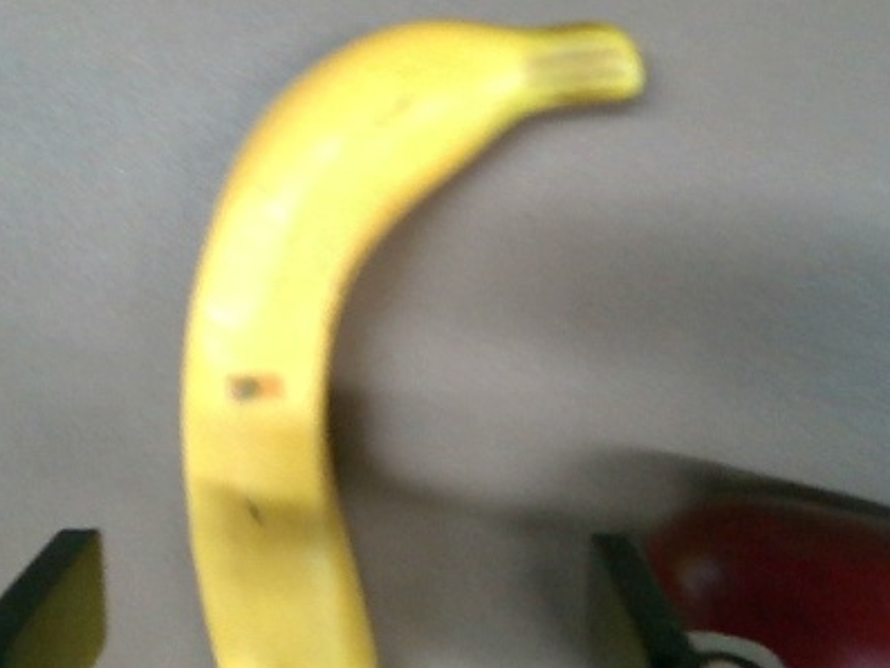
how far till the fingertips are even with the banana at pixel (359, 140)
Report lengths in centimeters. Roughly is fine.

3

Measure the sideways offset of the apple at pixel (864, 599) from the jaws. Report lengths in centimeters. Roughly is fine.

right by 10

Up or down, in the image from the gripper's camera, to point the fingers at the banana at pixel (359, 140)?

up

